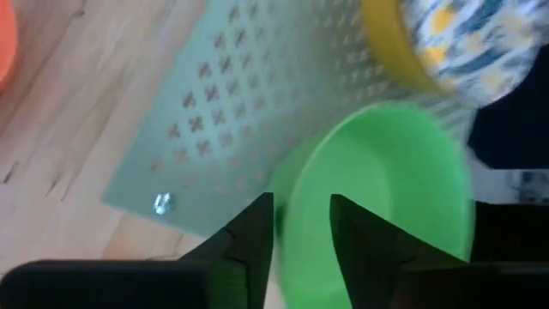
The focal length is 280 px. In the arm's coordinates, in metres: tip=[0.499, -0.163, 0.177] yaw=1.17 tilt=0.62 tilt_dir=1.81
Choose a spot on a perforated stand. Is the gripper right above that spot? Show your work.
Perforated stand: at (257, 112)
Where the gripper would land: (262, 192)
Error right in the image ≈ -0.004 m
Error up in the image ≈ 0.041 m
Image right, in the arm's axes = (cos(yaw), sin(yaw)) = (cos(1.17), sin(1.17)) = (0.390, 0.921)
Image up, in the arm's axes = (-sin(yaw), cos(yaw)) = (-0.921, 0.390)
Move = error right × image right + error up × image up = -0.004 × (0.390, 0.921) + 0.041 × (-0.921, 0.390) = (-0.039, 0.012) m
Goal = tip + move = (0.499, -0.163) + (-0.039, 0.012) = (0.460, -0.151) m
Distance to move = √((-0.039)² + 0.012²) = 0.041 m
Lined up (within 0.02 m)? 0.041 ≥ 0.02, so no
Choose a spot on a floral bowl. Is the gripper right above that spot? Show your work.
Floral bowl: at (467, 43)
Where the gripper would land: (262, 192)
Error right in the image ≈ 0.083 m
Error up in the image ≈ 0.073 m
Image right, in the arm's axes = (cos(yaw), sin(yaw)) = (cos(1.17), sin(1.17)) = (0.390, 0.921)
Image up, in the arm's axes = (-sin(yaw), cos(yaw)) = (-0.921, 0.390)
Move = error right × image right + error up × image up = 0.083 × (0.390, 0.921) + 0.073 × (-0.921, 0.390) = (-0.035, 0.105) m
Goal = tip + move = (0.499, -0.163) + (-0.035, 0.105) = (0.464, -0.058) m
Distance to move = √((-0.035)² + 0.105²) = 0.111 m
Lined up (within 0.02 m)? 0.111 ≥ 0.02, so no
